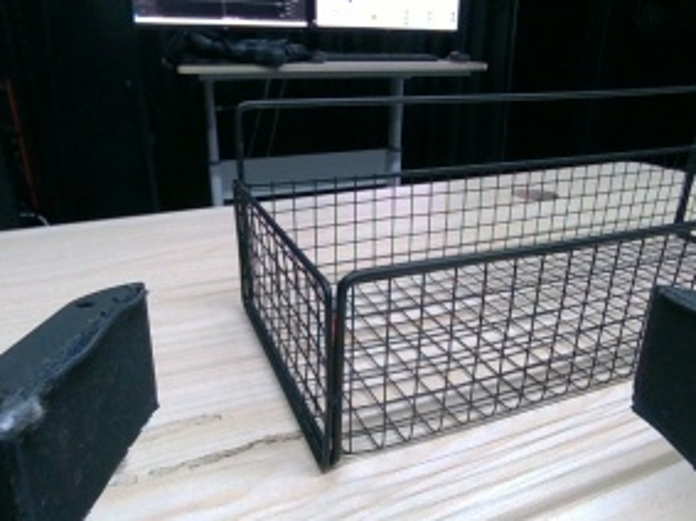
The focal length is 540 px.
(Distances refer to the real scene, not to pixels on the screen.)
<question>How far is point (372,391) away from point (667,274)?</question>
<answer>255 millimeters</answer>
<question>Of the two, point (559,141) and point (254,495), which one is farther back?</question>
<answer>Point (559,141)</answer>
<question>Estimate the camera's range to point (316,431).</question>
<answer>217 millimeters</answer>
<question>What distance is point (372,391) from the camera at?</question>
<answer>248 millimeters</answer>
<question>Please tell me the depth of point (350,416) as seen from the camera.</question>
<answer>228 millimeters</answer>
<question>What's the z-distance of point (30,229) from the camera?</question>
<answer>467 millimeters</answer>
